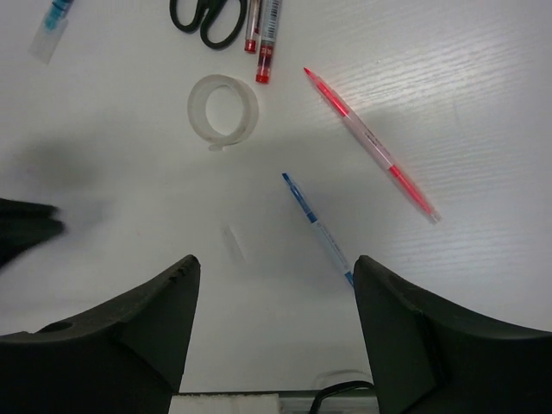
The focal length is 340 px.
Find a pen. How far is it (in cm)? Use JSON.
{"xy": [363, 134], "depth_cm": 23.8}
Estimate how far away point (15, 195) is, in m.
0.345
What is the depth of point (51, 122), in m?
0.310
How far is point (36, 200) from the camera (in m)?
0.339
